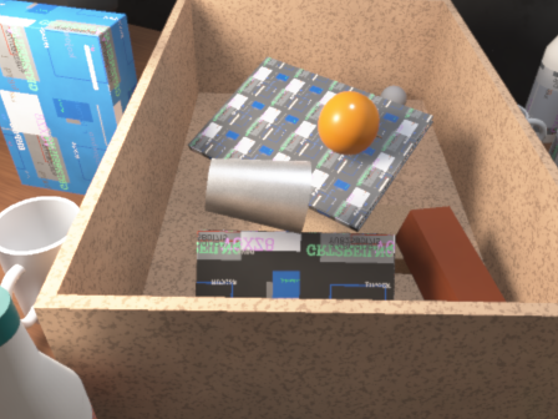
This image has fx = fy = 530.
Find the distance between the bottle at (29, 407) and the camera.
[a] 68.7 centimeters [b] 29.6 centimeters [c] 104.7 centimeters [d] 45.1 centimeters
=> b
Tell me the distance between the camera and pixel (313, 296).
[a] 49.3 centimeters [b] 29.8 centimeters
=> a
What depth would a depth sensor at the camera report for the box at (295, 264)?
[a] 49.3 centimeters [b] 72.0 centimeters [c] 33.8 centimeters [d] 105.2 centimeters
=> a
At what distance from the camera does pixel (391, 283) appear?
[a] 49.2 centimeters [b] 34.0 centimeters [c] 23.5 centimeters
=> a
What depth would a depth sensor at the camera report for pixel (493, 334)?
[a] 16.9 centimeters [b] 154.3 centimeters [c] 73.9 centimeters [d] 35.4 centimeters
=> d
Measured from the camera, is pixel (140, 247) farther than pixel (233, 57)?
[a] Yes [b] No
=> b
